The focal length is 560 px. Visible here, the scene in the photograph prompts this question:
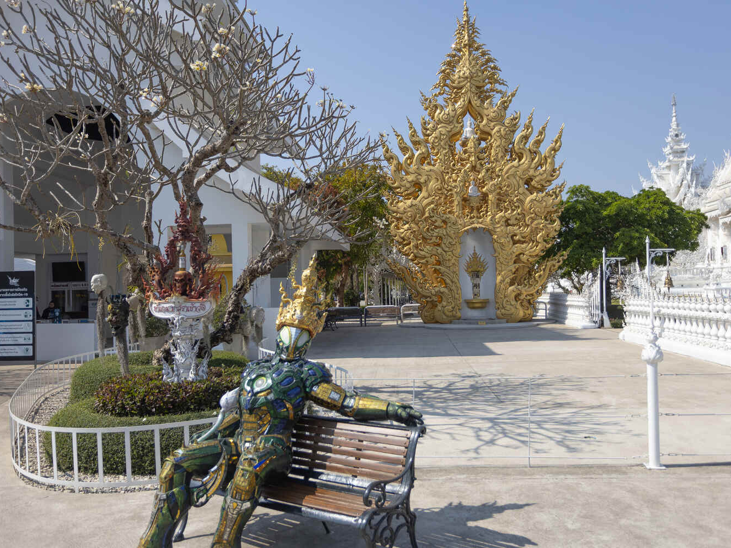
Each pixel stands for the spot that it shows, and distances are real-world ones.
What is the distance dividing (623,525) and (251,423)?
2.71 metres

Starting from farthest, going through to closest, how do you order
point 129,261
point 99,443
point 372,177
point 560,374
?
point 372,177 > point 560,374 > point 129,261 > point 99,443

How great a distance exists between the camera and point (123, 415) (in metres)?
5.66

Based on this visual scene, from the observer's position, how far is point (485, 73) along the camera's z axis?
75.4 ft

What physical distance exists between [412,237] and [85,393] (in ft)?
51.6

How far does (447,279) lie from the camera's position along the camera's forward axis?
2223cm

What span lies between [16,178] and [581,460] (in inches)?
849

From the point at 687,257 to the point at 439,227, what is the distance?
3036 cm

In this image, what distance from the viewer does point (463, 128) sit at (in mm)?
22677

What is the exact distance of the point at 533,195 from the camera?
70.7ft

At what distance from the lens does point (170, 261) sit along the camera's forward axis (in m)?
7.26

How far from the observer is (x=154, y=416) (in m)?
5.53

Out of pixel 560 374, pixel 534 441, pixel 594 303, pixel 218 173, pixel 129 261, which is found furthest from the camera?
pixel 594 303

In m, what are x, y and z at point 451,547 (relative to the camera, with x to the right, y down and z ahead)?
(0.57, 1.81, 3.66)

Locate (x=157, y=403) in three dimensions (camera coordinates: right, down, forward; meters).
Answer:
(-2.13, 1.33, 5.72)

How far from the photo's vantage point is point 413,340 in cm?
1769

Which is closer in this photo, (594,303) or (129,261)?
(129,261)

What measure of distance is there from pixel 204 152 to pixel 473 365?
7.30 meters

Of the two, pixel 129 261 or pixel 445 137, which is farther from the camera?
pixel 445 137

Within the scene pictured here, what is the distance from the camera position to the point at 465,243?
74.2ft

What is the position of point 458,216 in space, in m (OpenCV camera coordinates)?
(3.67, -2.29, 21.96)

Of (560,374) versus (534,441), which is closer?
(534,441)

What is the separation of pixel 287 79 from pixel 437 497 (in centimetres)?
660
